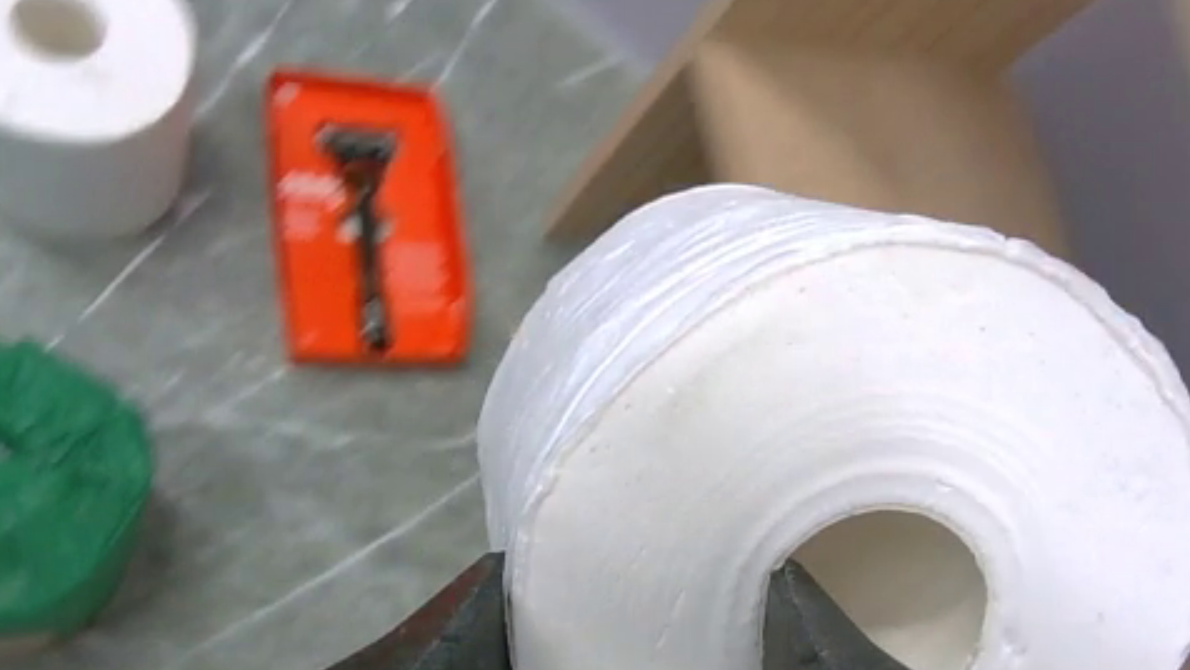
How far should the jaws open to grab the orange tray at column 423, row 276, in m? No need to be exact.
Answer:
The width of the orange tray at column 423, row 276 is 0.10 meters.
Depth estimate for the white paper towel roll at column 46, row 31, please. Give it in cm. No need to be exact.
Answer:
The white paper towel roll at column 46, row 31 lies at roughly 44 centimeters from the camera.
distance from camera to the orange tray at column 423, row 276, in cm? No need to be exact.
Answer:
The range from the camera to the orange tray at column 423, row 276 is 57 centimeters.
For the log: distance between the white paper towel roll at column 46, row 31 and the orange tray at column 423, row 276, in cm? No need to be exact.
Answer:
A string stretched from the white paper towel roll at column 46, row 31 to the orange tray at column 423, row 276 would measure 21 centimeters.
